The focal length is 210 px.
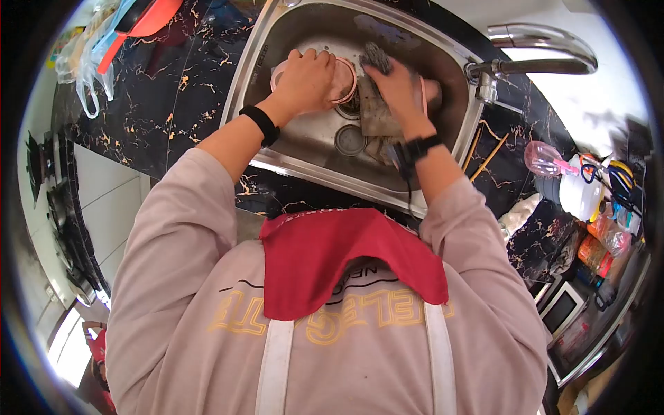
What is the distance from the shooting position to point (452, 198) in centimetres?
27.1

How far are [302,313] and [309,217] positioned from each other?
0.184 metres

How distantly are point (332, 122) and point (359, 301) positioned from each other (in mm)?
486

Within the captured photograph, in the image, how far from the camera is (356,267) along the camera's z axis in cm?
21.0

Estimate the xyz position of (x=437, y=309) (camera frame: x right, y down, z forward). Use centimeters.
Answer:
(8.7, 9.0, 15.4)

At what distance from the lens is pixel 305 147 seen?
56.5cm

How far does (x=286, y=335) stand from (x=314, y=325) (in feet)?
0.089

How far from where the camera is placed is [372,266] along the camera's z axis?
206 mm

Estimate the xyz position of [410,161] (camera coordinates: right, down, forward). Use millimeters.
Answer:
(120, -72, 331)

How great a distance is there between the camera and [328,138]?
0.551 metres

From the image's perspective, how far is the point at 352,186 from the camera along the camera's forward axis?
0.402 m

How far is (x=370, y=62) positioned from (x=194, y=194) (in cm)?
35.3

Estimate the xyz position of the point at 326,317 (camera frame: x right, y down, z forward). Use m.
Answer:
(-0.009, 0.096, 0.166)

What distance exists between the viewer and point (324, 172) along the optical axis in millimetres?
397

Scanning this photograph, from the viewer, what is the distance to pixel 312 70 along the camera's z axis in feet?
0.954

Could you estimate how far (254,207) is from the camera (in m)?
0.428
